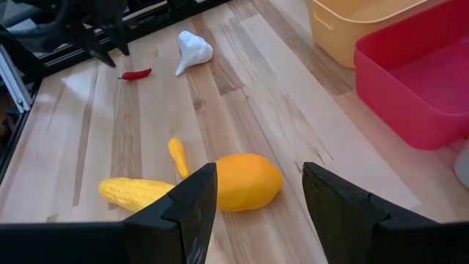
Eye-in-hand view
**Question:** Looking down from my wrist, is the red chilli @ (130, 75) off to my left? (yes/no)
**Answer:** Yes.

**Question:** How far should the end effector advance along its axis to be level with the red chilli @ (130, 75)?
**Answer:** 349 mm.

